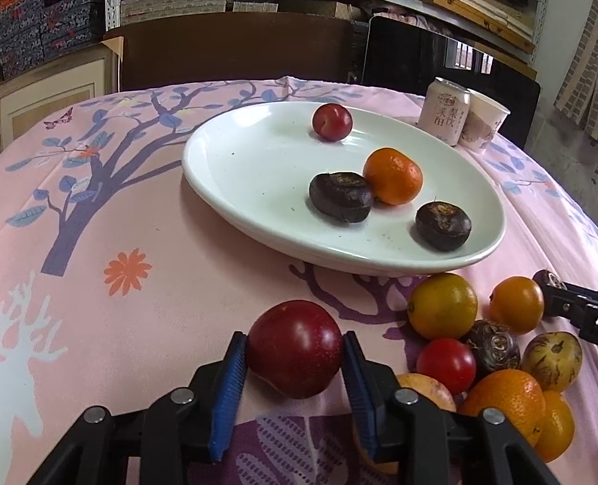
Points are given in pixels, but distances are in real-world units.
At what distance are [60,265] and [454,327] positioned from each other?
9.43 inches

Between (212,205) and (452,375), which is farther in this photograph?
(212,205)

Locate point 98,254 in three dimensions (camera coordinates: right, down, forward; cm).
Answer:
(-13.1, 0.5, 16.3)

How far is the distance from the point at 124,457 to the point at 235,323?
90 millimetres

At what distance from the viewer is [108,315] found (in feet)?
0.440

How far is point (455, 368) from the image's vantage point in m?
0.111

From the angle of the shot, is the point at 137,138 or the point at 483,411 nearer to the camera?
the point at 483,411

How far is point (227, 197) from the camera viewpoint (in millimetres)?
202

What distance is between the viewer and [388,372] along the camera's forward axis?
3.43 inches

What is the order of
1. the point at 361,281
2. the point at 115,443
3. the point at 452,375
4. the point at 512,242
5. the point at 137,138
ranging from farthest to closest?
the point at 137,138, the point at 512,242, the point at 361,281, the point at 452,375, the point at 115,443

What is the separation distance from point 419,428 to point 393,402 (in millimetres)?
12

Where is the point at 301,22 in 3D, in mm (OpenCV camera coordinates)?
(12, -788, 852)

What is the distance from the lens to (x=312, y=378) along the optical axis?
10.2 cm

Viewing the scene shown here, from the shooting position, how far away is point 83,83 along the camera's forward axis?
28.94 inches

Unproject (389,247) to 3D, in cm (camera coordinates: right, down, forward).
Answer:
(5.8, 0.2, 18.5)

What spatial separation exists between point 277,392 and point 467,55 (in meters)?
1.340

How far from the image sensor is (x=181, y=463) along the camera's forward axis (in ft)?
0.161

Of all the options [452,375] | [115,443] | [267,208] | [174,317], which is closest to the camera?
[115,443]

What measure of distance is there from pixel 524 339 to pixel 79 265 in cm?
30.2

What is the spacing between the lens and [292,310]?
111mm

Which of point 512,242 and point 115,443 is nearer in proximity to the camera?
point 115,443

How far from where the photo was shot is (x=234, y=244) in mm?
182

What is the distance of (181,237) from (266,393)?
112 mm
